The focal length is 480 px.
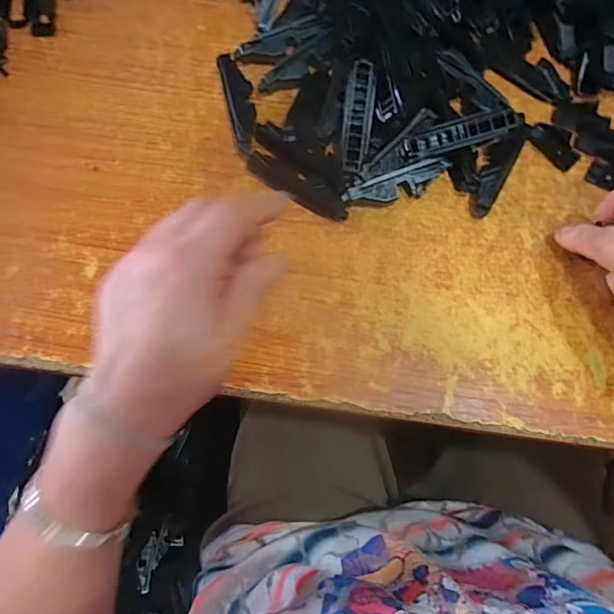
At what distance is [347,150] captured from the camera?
35.5 cm

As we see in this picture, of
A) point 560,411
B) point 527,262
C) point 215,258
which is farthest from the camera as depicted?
point 527,262

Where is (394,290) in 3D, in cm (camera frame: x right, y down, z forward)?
(6.2, -1.1, 33.4)

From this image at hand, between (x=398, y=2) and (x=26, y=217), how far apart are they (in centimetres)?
31.3

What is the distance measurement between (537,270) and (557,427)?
110 millimetres

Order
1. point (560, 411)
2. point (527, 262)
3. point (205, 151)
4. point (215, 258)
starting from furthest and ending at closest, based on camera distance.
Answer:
point (205, 151) → point (527, 262) → point (560, 411) → point (215, 258)

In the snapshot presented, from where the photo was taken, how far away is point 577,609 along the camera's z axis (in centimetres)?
23.4

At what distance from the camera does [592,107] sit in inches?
14.28

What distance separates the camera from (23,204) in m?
0.361

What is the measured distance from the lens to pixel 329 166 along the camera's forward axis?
0.353 metres

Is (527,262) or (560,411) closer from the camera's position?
(560,411)

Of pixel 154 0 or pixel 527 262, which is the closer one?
pixel 527 262

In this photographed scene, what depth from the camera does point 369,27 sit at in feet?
1.199

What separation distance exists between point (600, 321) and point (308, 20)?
0.310 m

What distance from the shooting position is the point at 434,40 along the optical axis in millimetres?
362

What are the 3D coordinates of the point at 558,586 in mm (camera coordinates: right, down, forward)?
(149, 165, 267)

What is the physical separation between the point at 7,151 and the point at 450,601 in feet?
1.388

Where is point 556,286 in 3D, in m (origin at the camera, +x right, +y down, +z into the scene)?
(0.176, -0.014, 0.330)

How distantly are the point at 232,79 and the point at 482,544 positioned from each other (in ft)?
1.301

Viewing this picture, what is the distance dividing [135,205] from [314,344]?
0.166 meters

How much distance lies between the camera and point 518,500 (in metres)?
0.452

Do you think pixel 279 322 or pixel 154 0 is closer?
pixel 279 322

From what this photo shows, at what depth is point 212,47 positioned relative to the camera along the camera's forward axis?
0.400m
